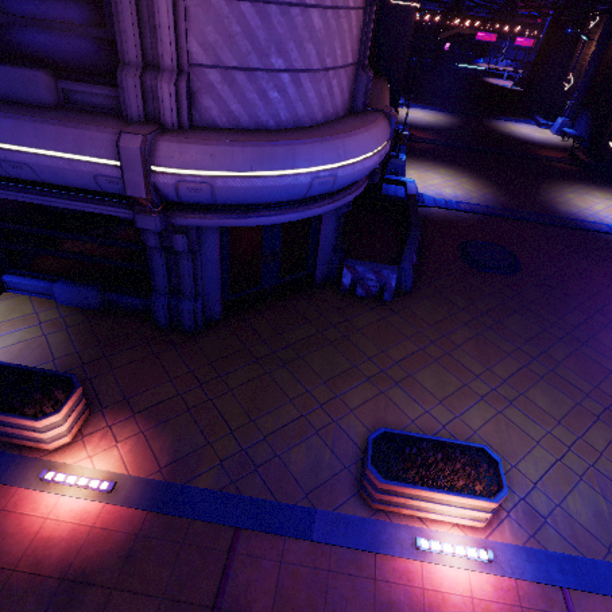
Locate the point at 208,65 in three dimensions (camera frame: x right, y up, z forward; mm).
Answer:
(-1611, 4008, 6962)

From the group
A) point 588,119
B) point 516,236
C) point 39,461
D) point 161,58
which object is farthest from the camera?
point 588,119

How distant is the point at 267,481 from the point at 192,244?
472 cm

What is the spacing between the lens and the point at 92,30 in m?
7.03

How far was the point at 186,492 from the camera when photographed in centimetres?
735

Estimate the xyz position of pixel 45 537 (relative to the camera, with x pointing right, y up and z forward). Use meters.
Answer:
(-3.79, -3.34, 6.74)

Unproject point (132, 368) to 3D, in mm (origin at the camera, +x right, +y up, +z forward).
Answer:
(-3596, -1268, 9305)

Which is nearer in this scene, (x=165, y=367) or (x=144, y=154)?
(x=144, y=154)

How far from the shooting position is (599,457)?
333 inches

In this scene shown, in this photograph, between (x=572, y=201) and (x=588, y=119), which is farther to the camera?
(x=588, y=119)

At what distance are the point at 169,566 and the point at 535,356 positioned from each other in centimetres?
899

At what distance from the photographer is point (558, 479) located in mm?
8028

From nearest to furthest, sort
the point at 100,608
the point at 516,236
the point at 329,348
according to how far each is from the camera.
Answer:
the point at 100,608, the point at 329,348, the point at 516,236

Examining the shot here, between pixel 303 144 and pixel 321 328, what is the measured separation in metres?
4.71

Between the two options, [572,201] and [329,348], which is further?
[572,201]

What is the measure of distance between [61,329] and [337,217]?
6991 mm

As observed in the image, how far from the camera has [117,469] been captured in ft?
24.9

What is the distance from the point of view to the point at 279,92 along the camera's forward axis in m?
7.48

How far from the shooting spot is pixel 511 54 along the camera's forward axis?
2117 inches

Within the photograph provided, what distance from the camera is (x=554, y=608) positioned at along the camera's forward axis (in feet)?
21.1

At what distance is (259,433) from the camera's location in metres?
8.32

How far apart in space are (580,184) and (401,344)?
1694 cm

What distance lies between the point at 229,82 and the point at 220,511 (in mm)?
7047
